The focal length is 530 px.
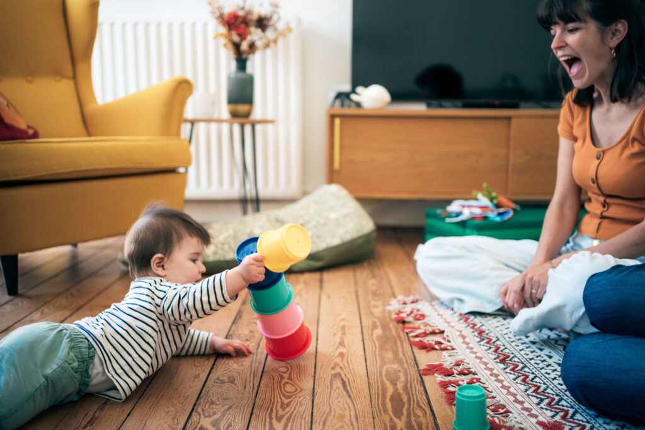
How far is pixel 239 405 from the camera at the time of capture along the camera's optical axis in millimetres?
936

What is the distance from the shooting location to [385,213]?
2910 millimetres

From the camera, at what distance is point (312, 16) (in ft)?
8.97

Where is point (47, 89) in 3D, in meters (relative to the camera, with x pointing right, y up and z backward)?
(-1.04, 0.48, -2.00)

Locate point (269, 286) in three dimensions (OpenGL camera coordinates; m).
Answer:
(-0.10, -0.14, -1.00)

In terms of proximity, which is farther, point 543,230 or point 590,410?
point 543,230

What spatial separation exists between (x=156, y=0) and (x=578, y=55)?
227cm

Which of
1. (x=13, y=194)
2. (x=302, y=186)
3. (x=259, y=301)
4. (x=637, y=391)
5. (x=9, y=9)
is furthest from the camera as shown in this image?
(x=302, y=186)

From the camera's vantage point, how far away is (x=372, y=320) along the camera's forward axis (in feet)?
4.51

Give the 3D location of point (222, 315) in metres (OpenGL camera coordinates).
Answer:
(-0.27, -0.27, -1.43)

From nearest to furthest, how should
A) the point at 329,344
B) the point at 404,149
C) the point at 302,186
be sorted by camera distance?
the point at 329,344 < the point at 404,149 < the point at 302,186

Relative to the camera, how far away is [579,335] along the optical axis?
1092mm

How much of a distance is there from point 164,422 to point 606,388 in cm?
71

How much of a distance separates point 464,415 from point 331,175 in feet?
5.48

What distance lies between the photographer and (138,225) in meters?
1.02

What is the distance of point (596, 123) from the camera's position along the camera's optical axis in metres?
1.21

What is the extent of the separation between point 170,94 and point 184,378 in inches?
45.4

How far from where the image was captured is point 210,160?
275 cm

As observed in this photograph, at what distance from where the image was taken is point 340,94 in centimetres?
264

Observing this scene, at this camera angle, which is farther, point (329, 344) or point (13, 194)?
point (13, 194)

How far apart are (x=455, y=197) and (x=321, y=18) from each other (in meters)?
1.18

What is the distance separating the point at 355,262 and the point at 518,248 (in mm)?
737
